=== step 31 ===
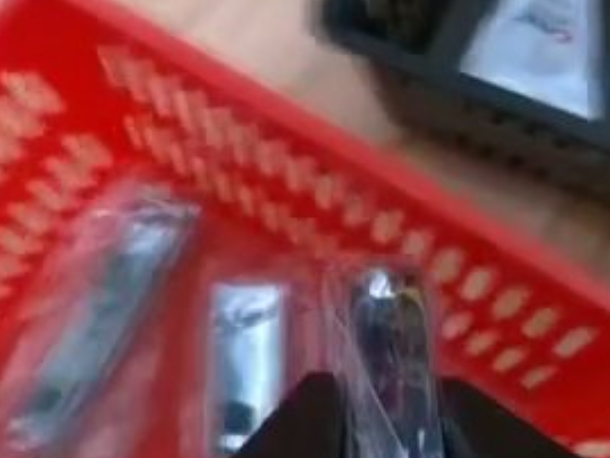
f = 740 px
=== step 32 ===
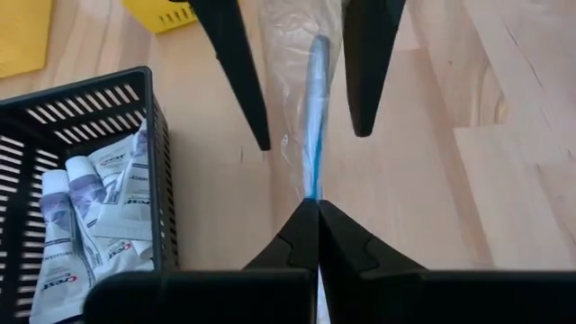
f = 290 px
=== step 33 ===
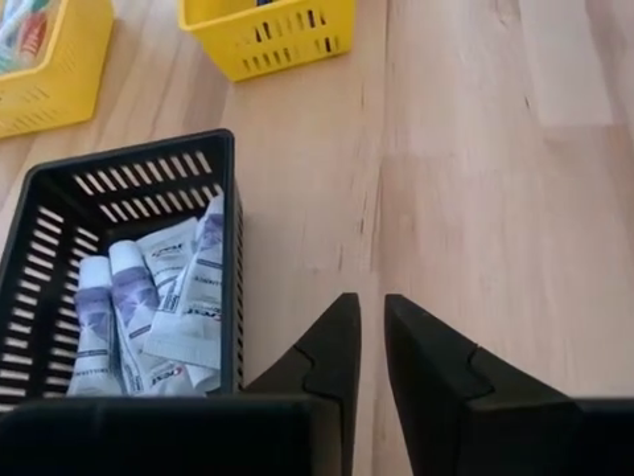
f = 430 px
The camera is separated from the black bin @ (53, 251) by 22.7 centimetres.
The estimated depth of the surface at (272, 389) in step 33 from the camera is 6.1 centimetres.
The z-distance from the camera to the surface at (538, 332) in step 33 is 19.4 centimetres.
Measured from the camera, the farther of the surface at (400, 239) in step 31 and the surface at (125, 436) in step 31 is the surface at (125, 436) in step 31.
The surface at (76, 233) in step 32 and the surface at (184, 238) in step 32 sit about 6.9 centimetres from each other.
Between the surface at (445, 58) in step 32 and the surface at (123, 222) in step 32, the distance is 27.4 centimetres.
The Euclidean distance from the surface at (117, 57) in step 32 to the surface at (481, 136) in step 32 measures 32.0 centimetres.
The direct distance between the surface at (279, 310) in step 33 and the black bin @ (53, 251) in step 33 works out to 12.2 centimetres.
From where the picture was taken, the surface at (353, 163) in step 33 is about 25.9 centimetres away.
